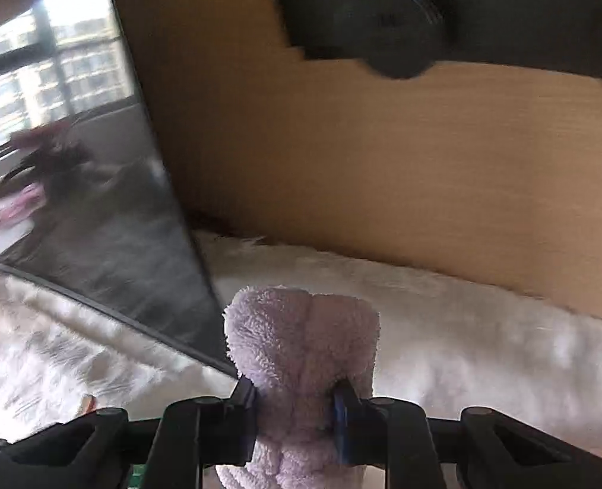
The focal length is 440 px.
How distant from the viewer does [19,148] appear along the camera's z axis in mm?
355

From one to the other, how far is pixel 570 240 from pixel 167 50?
37.7 cm

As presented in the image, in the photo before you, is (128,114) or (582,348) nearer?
(128,114)

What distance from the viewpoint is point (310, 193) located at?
1.326 ft

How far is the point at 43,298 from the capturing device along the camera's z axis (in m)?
0.56

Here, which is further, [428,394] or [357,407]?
[428,394]

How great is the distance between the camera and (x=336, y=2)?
0.844 ft

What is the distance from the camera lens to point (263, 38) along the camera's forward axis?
31.5cm

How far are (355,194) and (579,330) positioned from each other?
0.23 meters

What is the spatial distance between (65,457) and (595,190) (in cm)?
32.5

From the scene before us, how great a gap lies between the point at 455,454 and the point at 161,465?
5.6 cm

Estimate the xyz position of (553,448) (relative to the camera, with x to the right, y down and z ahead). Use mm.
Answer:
(48, 38, 67)

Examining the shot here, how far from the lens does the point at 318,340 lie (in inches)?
4.64

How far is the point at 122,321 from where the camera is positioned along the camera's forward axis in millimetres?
450

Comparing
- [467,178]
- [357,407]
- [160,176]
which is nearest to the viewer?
[357,407]

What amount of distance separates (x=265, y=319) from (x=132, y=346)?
42.7 cm

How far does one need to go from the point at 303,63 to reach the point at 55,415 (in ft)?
1.47

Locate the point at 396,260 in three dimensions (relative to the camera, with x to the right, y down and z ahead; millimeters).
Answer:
(88, 14, 404)

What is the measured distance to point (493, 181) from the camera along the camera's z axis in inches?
11.91

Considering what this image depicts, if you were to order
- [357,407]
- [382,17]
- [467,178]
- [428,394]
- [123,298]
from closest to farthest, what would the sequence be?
[357,407] → [382,17] → [467,178] → [428,394] → [123,298]

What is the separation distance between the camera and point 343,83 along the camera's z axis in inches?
12.34

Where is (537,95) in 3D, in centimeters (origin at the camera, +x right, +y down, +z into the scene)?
(15.0, -9.7, 24.3)

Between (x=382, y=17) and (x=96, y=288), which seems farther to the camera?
(x=96, y=288)
